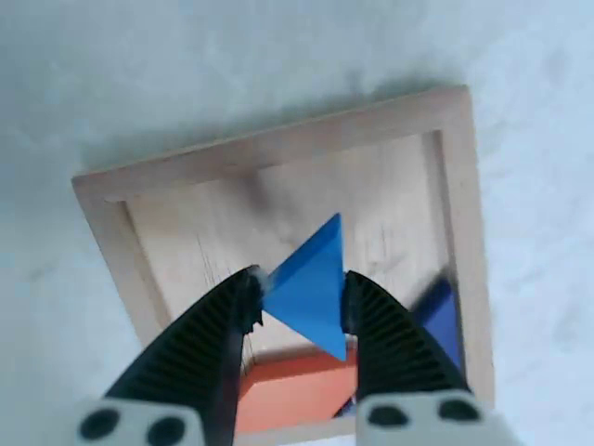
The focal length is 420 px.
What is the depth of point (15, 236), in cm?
13.6
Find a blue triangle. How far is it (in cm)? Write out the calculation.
Position in the image: (303, 296)
Edge pixels: (271, 288), (343, 287)
Span in pixels = √((343 - 271)² + (288 - 287)²) = 72 px
Physical span ≈ 2.0 cm
Distance from the camera = focal length · physical span / span in pixels = 420 · 2.0 / 72 = 11.7 cm
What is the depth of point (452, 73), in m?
0.122
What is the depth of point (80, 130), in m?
0.124
